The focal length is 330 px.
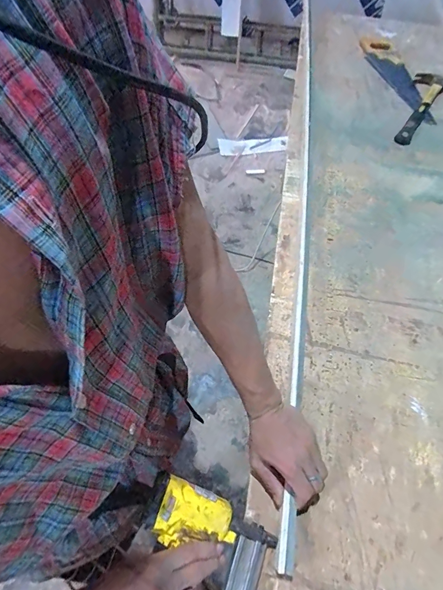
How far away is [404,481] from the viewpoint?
0.490 m

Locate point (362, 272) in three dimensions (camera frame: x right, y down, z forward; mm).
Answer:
(281, -45, 655)

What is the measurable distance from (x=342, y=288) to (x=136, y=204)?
50.0 cm

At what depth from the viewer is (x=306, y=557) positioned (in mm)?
451

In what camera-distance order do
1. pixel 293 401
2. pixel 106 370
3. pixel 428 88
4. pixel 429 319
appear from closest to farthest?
pixel 106 370, pixel 293 401, pixel 429 319, pixel 428 88

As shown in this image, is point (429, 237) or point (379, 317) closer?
point (379, 317)

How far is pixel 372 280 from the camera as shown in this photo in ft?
2.133

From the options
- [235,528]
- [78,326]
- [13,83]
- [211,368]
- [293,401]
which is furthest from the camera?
[211,368]

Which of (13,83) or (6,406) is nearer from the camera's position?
(13,83)

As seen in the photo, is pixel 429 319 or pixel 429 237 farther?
pixel 429 237

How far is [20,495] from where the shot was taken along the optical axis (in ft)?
0.851

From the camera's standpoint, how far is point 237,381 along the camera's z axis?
44.9cm

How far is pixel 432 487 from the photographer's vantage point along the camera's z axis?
486 millimetres

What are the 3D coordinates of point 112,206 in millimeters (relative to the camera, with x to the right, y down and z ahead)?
(-71, -58, 218)

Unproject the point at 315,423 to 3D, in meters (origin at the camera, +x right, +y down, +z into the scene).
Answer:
(0.151, 0.203, 0.528)

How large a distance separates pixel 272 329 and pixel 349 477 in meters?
0.256

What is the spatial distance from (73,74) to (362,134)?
87.2cm

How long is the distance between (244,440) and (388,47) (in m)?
1.431

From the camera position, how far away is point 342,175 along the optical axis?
0.809 m

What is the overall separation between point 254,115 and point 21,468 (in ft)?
7.668

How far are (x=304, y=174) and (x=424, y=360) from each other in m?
0.474

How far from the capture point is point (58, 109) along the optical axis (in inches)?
6.41

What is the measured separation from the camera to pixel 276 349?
586 millimetres
